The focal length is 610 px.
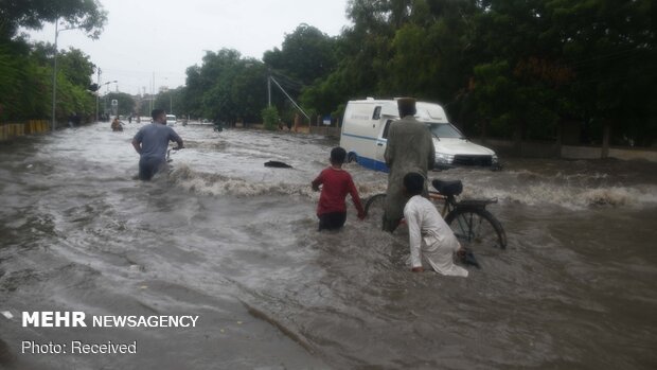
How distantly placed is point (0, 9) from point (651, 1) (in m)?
24.3

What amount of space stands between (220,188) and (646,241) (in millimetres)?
7069

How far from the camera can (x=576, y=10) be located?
2088 cm

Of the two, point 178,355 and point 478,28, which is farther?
point 478,28

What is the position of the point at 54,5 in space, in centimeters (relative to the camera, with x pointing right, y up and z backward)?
(-1198, 783, -2650)

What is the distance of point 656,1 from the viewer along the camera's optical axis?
1772 cm

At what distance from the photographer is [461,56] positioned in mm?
28625

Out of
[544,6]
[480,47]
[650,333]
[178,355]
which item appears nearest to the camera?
[178,355]

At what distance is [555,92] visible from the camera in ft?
76.8

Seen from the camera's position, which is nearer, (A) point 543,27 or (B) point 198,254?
(B) point 198,254

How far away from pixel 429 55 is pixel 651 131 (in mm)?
10539

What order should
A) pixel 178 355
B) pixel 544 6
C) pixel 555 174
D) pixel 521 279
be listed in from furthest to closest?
pixel 544 6
pixel 555 174
pixel 521 279
pixel 178 355

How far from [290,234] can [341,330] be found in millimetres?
3368

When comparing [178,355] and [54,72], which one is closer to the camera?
[178,355]

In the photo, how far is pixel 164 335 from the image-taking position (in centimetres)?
413

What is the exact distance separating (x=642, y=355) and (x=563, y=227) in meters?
5.13

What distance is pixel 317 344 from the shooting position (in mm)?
4125

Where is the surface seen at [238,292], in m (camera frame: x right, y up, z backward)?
(-0.77, -0.92, -5.23)

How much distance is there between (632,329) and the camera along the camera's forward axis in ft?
15.2

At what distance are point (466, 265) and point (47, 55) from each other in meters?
41.5

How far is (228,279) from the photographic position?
5.66 meters

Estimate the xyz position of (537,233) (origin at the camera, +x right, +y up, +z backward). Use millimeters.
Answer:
(2895, -674, -8383)

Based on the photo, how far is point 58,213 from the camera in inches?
352
